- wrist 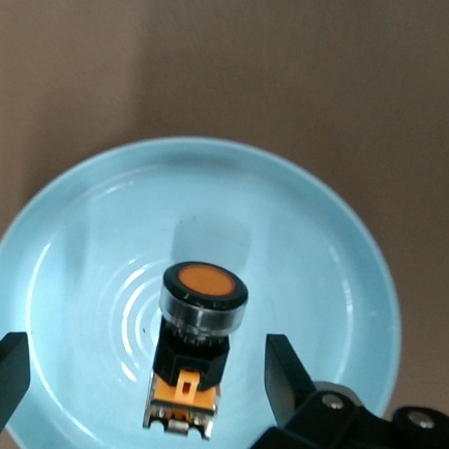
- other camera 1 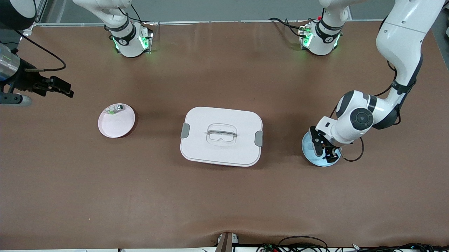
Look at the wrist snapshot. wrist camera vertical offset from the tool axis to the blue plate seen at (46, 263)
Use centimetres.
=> up 3.3
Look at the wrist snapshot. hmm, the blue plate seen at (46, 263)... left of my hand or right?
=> left
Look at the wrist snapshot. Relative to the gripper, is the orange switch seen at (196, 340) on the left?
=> No
